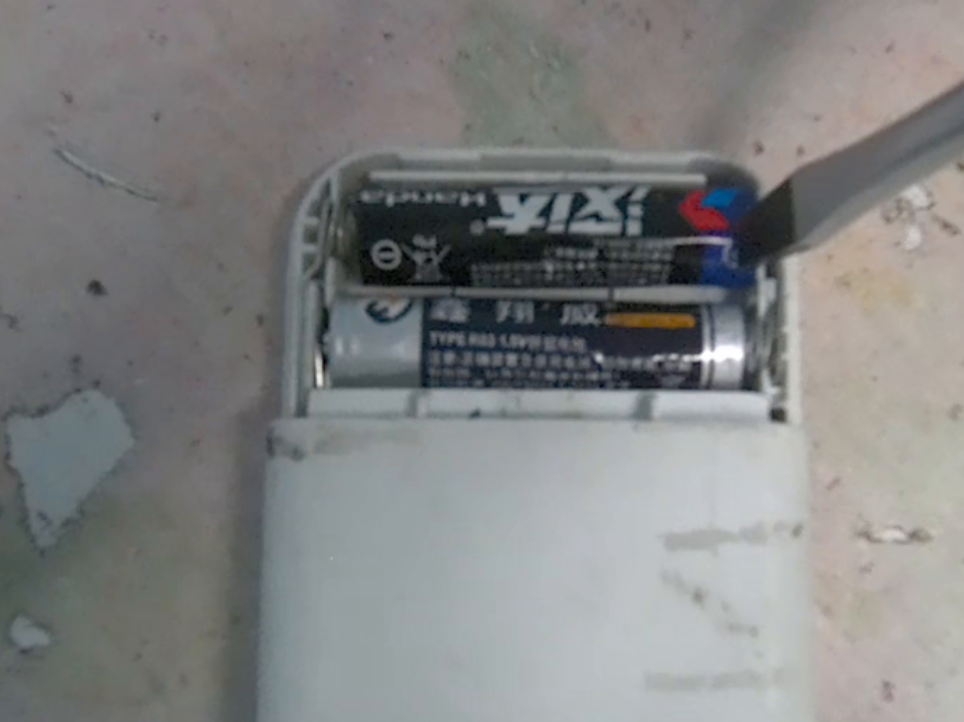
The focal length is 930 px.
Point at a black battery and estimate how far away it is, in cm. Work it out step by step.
Pixel: (585, 236)
Opposite edges: (350, 234), (732, 237)
Apparent span = √((732 - 350)² + (237 - 234)²) = 382 px
Actual span ≈ 3.9 cm
Depth = focal length × actual span / apparent span = 930 × 3.9 / 382 = 9.5 cm
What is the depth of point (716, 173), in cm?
10.0
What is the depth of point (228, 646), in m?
0.104
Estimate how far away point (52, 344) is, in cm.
10.9
